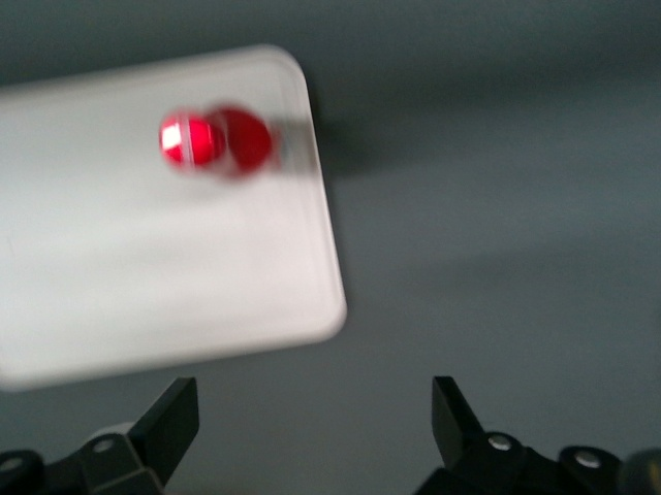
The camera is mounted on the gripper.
> what depth is the spot at pixel (161, 293) at
(in cm) Roughly is fine.
Approximately 39 cm.
> More than 21 cm between the camera and the spot at pixel (576, 273)?
Yes.
> The spot at pixel (272, 285) — depth, in cm? Roughly is fine.
Approximately 39 cm.
> If you measured straight from the spot at pixel (631, 361) to the spot at pixel (161, 293) with a ruler, what would you get, in cm? Roughly is fine.
Approximately 49 cm.
> Length of the straight line joining the spot at pixel (576, 273) and the spot at pixel (522, 298), in cm? Roughly is fine.
Approximately 6 cm.
